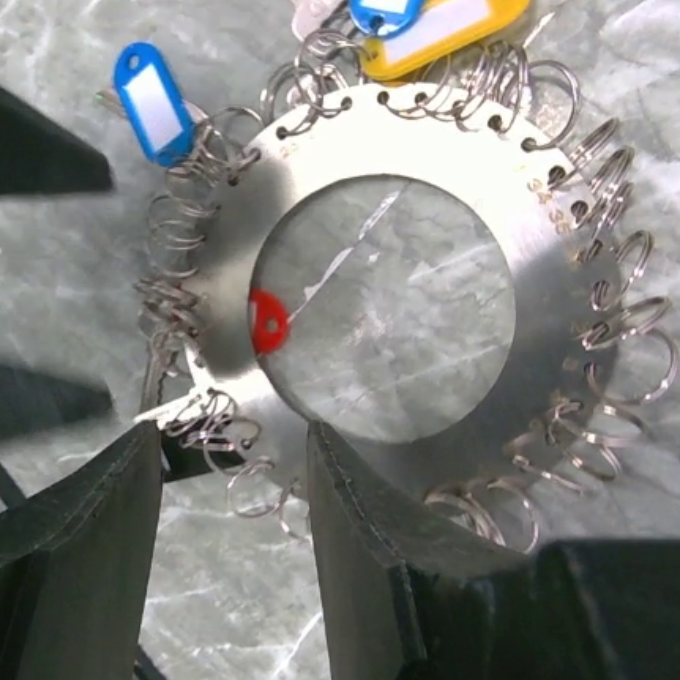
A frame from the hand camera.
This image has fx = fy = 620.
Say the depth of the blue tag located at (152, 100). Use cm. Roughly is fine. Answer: 23 cm
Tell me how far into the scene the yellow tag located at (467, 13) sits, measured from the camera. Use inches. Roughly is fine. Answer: 7 in
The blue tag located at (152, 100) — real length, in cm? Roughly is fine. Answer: 5 cm
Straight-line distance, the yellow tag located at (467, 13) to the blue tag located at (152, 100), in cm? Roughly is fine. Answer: 11 cm
